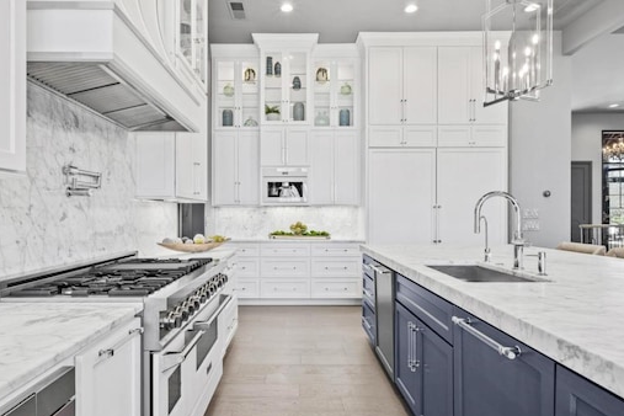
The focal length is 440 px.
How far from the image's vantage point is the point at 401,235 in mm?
5500

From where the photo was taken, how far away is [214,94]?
5.78 meters

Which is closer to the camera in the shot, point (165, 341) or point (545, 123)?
point (165, 341)

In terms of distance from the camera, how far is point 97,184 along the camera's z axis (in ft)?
8.00

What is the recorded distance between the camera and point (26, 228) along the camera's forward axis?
6.00 feet

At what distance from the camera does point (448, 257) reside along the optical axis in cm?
283

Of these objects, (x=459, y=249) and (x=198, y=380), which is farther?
(x=459, y=249)

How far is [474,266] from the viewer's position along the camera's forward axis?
2.65 meters

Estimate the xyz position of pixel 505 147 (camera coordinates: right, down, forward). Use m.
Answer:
(2.40, -0.75, 5.56)

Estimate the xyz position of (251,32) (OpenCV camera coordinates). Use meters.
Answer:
(-0.75, -2.18, 5.55)

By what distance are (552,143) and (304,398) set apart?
4723mm

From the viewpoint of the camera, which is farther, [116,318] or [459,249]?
[459,249]

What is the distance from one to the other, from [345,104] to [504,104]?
1975 mm

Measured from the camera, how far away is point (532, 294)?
1527mm

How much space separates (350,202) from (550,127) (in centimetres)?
271

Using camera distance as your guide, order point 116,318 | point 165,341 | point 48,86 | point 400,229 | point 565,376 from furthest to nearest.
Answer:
point 400,229 → point 48,86 → point 165,341 → point 116,318 → point 565,376

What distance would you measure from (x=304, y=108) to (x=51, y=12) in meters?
4.48

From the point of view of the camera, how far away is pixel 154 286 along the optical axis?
1.75 m

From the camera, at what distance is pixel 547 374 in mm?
1047

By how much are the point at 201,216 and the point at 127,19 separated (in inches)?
171

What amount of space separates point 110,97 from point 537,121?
527 cm

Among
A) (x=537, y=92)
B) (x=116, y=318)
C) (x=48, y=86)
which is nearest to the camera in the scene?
(x=116, y=318)

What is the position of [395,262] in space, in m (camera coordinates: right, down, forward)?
(0.50, 0.33, 2.66)
